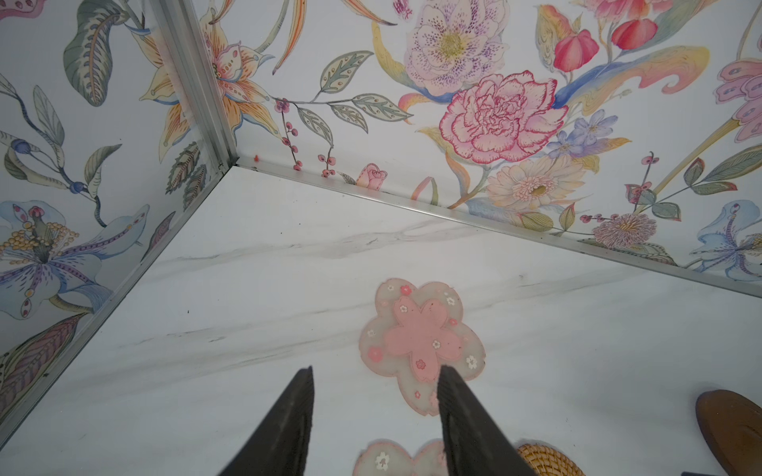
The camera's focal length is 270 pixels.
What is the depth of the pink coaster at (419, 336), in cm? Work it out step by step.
True size ≈ 14.0 cm
Edge pixels: (383, 375), (460, 299)
Apparent size = √((460 - 383)² + (375 - 299)²) = 108 px
Distance = focal length · true size / apparent size = 270 · 14.0 / 108 = 35.0 cm
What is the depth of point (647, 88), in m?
0.318
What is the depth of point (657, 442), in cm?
29.7
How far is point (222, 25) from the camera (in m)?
0.358
